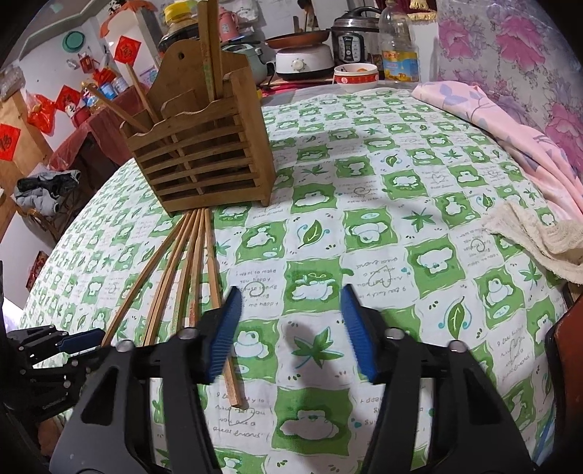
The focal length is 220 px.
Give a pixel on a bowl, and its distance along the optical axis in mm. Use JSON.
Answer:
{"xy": [355, 77], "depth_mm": 441}

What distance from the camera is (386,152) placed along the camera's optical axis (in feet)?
0.824

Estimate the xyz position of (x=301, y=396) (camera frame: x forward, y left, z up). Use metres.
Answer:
(0.107, -0.005, -0.096)

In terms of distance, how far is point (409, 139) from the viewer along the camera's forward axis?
26.7 centimetres

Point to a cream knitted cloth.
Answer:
[539, 237]

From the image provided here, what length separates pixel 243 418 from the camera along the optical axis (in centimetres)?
10.1

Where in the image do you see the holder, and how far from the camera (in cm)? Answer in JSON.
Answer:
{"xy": [204, 146], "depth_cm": 19.3}

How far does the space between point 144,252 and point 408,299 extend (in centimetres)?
27.1

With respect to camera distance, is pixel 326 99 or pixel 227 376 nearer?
pixel 227 376

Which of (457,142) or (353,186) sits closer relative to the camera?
(353,186)

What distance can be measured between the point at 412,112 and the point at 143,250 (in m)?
0.487

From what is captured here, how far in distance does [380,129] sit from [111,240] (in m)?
0.448

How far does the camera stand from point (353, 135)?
29.8 cm

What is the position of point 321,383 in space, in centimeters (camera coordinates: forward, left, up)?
(11.1, -1.7, -8.8)

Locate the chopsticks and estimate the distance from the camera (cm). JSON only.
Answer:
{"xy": [190, 263], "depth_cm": 19.9}

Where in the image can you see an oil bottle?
[395, 47]

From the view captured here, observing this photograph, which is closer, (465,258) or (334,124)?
(465,258)

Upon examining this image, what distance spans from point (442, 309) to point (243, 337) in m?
0.136

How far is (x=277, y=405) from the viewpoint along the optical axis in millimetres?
105

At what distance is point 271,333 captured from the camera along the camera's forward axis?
0.139 metres

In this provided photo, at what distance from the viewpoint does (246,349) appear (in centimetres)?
13.4

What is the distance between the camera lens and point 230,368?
124mm
